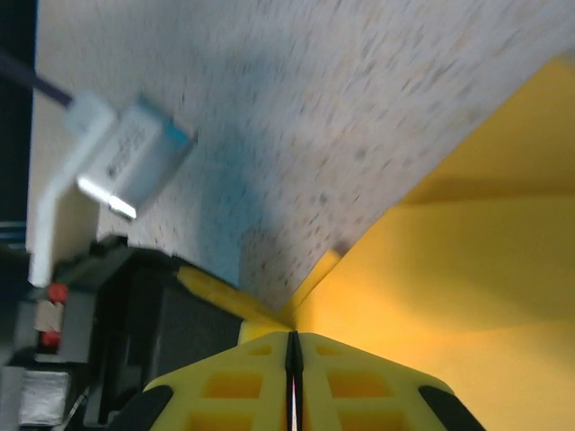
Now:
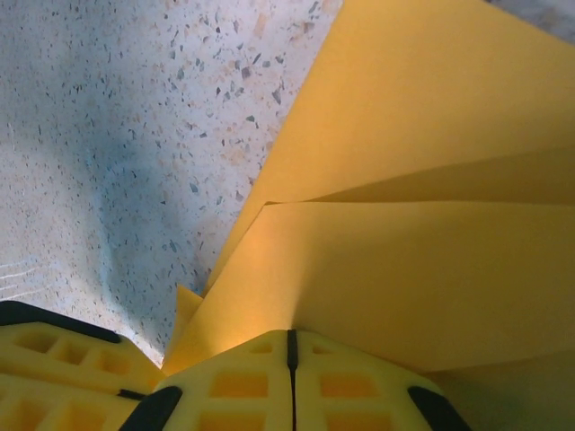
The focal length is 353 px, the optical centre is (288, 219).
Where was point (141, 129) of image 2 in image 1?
[312, 107]
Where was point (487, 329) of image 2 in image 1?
out of view
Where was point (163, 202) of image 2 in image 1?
[322, 165]
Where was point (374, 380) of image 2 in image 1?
on the gripper
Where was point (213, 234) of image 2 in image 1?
[372, 192]
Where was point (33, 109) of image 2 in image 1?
[181, 82]
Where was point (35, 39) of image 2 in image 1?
[204, 27]
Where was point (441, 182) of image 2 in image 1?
out of view
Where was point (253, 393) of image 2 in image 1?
on the gripper
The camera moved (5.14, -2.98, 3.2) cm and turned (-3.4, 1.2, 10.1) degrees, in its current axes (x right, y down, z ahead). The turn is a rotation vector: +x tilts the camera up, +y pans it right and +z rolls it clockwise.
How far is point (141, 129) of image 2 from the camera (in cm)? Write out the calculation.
In image 1: (312, 107)
Lens distortion: small
Without the rotation = (312, 107) rotated by (3.4, -1.2, -10.1) degrees = (283, 82)
Disparity in x = 283 - 141 = 142 px
Pixels from centre = 283 - 288 = -5 px
Depth = (focal length · move right - pixels from centre · move ahead) / disparity = (353 · 5.14 - (-5) · 3.2) / 142 = (1814.42 - (-16)) / 142 = 1830.42 / 142 = 12.9 cm
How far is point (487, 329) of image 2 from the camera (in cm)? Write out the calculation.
In image 1: out of view, so can't triangulate
Depth ≈ 5.9 cm
